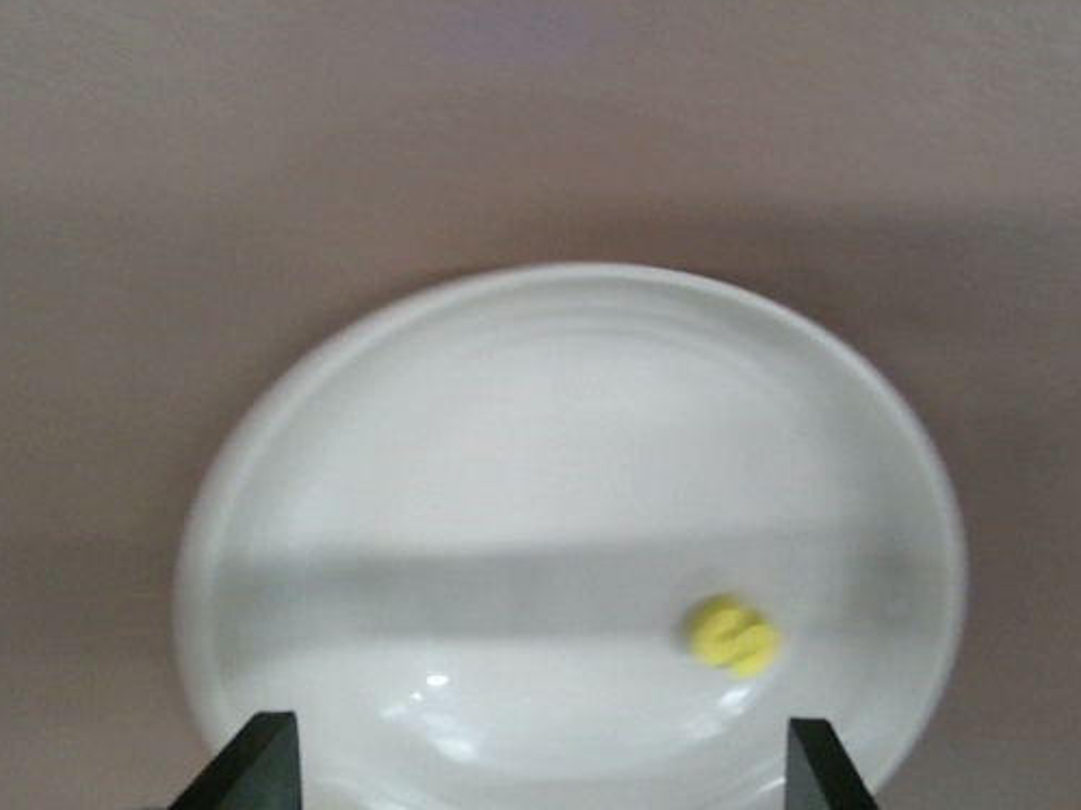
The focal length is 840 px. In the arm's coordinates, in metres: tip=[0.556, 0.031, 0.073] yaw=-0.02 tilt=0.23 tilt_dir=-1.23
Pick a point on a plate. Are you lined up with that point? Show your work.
Plate: pixel (458, 542)
Where the gripper would land: (541, 567)
Offset right in the picture ~ -0.022 m
Offset up in the picture ~ 0.009 m
Picture right, in the arm's axes = (cos(yaw), sin(yaw)) = (cos(-0.02), sin(-0.02)) = (1.000, -0.020)
Picture up, in the arm's axes = (-sin(yaw), cos(yaw)) = (0.020, 1.000)
Move = offset right * picture right + offset up * picture up = -0.022 * (1.000, -0.020) + 0.009 * (0.020, 1.000) = (-0.022, 0.009) m
New position = tip + move = (0.556, 0.031) + (-0.022, 0.009) = (0.534, 0.040) m
Length of the move = sqrt((-0.022)**2 + 0.009**2) = 0.024 m
Lined up (within 0.02 m)? 0.024 >= 0.02, so no
